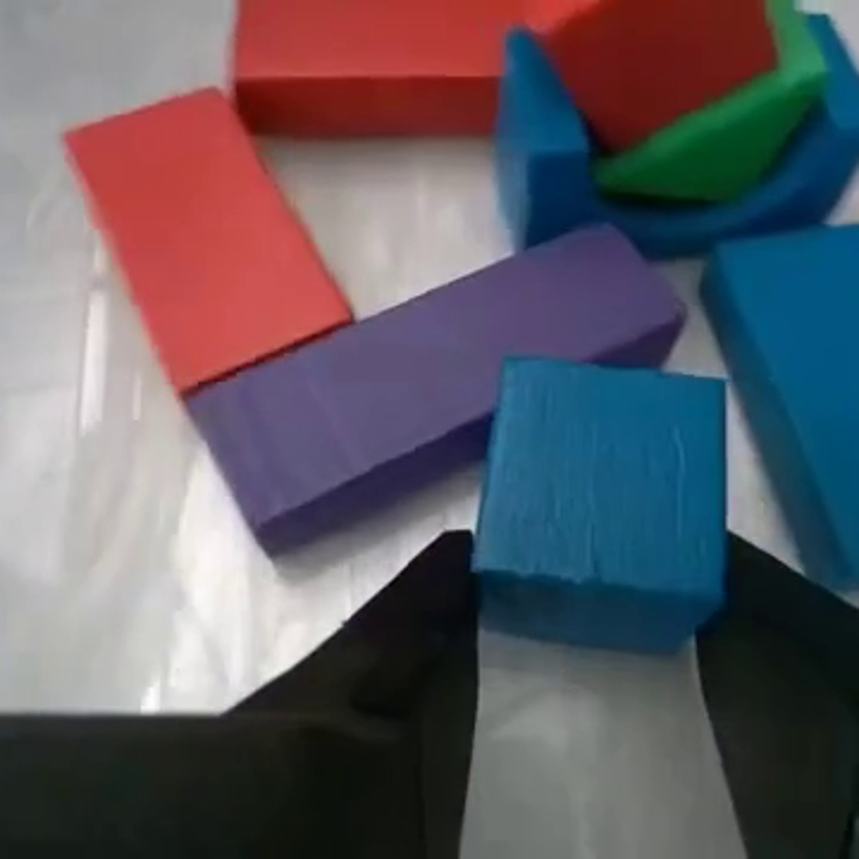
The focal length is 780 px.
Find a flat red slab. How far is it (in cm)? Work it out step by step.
Pixel: (201, 232)
Edge pixels: (119, 269), (281, 193)
Size in the image = √((281 − 119)² + (269 − 193)²) = 179 px
True size ≈ 2.9 cm
Depth = focal length × true size / size in the image = 780 × 2.9 / 179 = 12.6 cm
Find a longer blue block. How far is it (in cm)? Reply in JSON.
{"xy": [857, 397], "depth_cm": 11.9}
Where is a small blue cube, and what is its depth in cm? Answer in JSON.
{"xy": [602, 499], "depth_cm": 8.8}
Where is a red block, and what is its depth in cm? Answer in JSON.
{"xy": [659, 56], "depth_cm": 11.0}
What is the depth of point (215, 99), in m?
0.138
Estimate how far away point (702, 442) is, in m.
0.091
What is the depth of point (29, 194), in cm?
14.8
